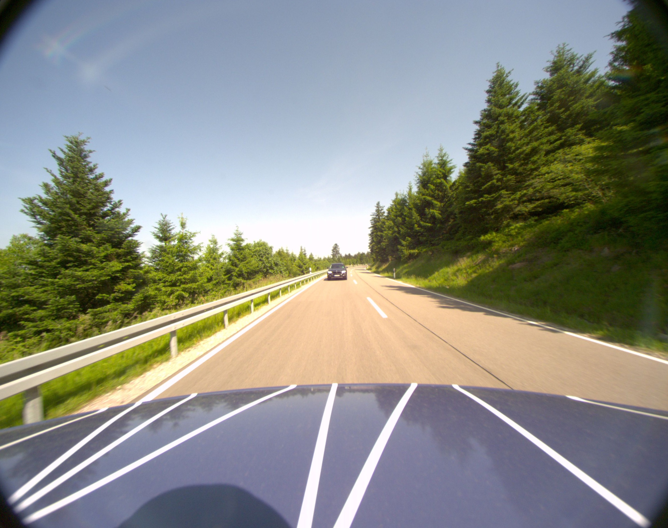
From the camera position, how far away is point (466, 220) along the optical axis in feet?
60.0

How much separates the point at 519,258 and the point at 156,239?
1080 inches

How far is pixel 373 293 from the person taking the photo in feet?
42.6

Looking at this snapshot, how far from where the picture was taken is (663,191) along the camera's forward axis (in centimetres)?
548

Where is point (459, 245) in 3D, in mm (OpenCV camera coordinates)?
(10986, -1899, 20777)

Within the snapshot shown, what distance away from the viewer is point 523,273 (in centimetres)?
1082

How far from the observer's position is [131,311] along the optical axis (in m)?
10.5

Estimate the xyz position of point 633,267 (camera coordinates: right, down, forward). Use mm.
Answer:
(8931, 17, 7029)

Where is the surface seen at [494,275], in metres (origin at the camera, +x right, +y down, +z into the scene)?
(8.40, 0.46, 12.40)

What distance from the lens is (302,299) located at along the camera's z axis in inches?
449

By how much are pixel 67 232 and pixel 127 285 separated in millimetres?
2980

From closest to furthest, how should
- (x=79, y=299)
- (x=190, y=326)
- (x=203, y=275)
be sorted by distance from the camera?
(x=190, y=326)
(x=79, y=299)
(x=203, y=275)

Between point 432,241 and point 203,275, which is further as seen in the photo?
point 432,241

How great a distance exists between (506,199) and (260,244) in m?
27.1

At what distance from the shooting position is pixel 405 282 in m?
19.4

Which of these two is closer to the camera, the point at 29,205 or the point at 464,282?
the point at 29,205

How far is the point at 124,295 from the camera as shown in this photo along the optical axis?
10.6 m

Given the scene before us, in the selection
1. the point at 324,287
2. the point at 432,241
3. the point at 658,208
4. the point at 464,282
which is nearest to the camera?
the point at 658,208

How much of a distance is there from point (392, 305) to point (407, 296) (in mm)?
3090

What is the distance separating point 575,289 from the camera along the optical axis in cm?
772

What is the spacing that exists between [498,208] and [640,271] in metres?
9.75

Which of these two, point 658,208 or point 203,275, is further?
point 203,275

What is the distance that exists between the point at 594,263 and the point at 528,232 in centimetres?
461
